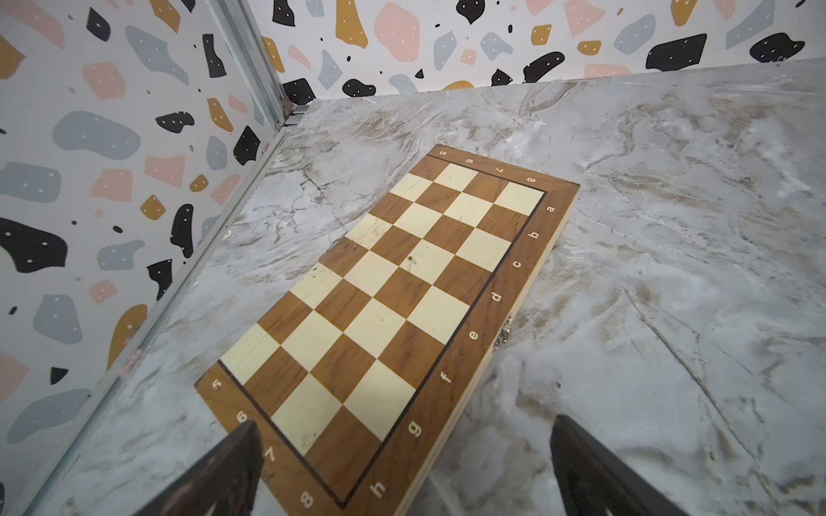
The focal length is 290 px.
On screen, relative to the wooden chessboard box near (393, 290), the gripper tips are lower.
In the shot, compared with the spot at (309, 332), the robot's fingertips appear lower.
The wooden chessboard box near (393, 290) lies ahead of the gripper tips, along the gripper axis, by 3 inches.
